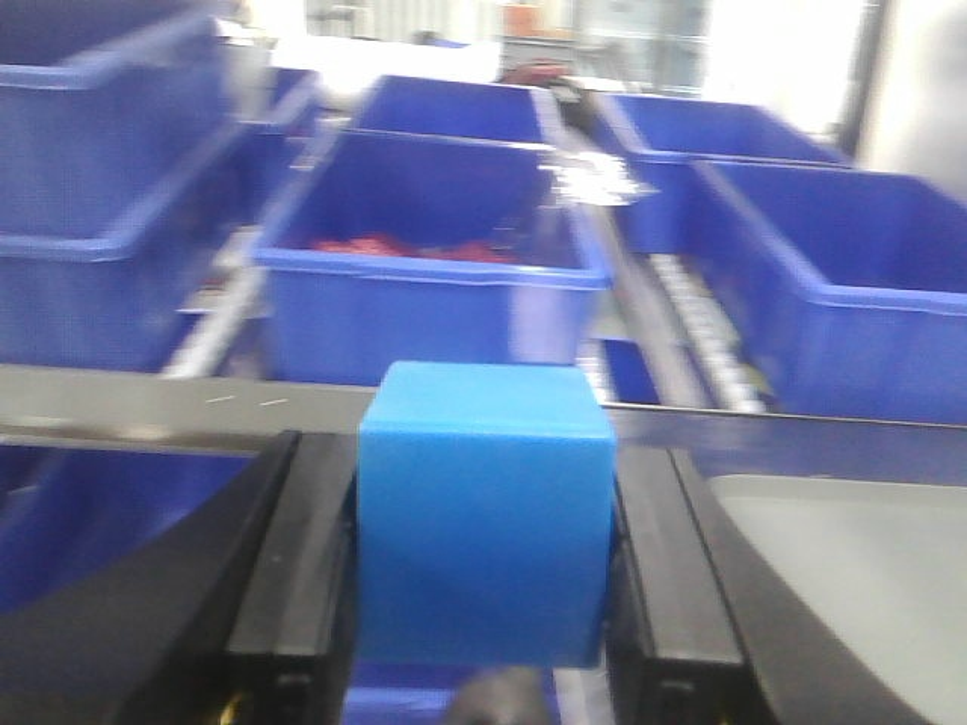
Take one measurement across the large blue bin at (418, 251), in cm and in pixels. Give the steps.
Actual size ≈ 35.1 cm
Edge pixels: (267, 268), (592, 233)
Size in the image = sqrt((592 - 267)^2 + (268 - 233)^2) = 327 px
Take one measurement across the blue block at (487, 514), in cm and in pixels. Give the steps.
Actual size ≈ 3.4 cm
Edge pixels: (359, 511), (611, 518)
Size in the image = sqrt((611 - 359)^2 + (518 - 511)^2) = 252 px
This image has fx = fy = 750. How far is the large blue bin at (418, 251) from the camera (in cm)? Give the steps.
Distance = focal length * actual size / size in the image = 750 * 35.1 / 327 = 80.5 cm
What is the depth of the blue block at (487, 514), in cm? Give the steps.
Distance = focal length * actual size / size in the image = 750 * 3.4 / 252 = 10.1 cm
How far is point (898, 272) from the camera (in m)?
1.174
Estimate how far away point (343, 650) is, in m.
0.093
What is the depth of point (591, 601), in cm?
10.6
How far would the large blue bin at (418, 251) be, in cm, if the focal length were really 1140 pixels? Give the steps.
Distance = focal length * actual size / size in the image = 1140 * 35.1 / 327 = 122.4 cm
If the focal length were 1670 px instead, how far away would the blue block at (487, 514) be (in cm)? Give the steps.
Distance = focal length * actual size / size in the image = 1670 * 3.4 / 252 = 22.5 cm
